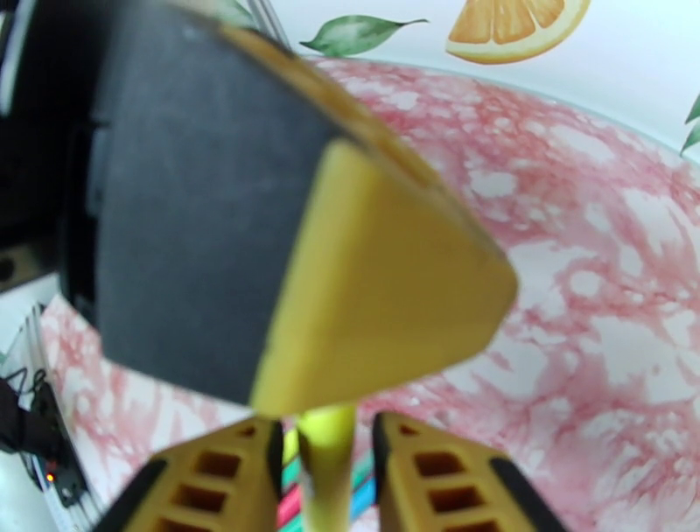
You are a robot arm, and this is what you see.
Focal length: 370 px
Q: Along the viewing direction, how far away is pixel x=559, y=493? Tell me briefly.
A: The range from the camera to pixel x=559, y=493 is 16.4 cm.
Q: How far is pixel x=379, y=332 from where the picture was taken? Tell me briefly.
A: In this image, the depth of pixel x=379, y=332 is roughly 3.8 cm.
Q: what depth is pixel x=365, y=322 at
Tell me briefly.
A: Seen from the camera, pixel x=365, y=322 lies at a depth of 3.7 cm.
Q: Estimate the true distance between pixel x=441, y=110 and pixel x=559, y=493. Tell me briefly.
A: Measured in 3D, the distance from pixel x=441, y=110 to pixel x=559, y=493 is 41.8 cm.
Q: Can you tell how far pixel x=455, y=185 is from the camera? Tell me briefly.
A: Pixel x=455, y=185 appears at a camera distance of 33.9 cm.
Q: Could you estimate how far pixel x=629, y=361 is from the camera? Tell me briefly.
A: From where the picture was taken, pixel x=629, y=361 is about 19.2 cm away.
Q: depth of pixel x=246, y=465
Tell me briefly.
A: Seen from the camera, pixel x=246, y=465 lies at a depth of 6.2 cm.
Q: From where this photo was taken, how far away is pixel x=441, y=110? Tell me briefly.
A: The depth of pixel x=441, y=110 is 40.7 cm.
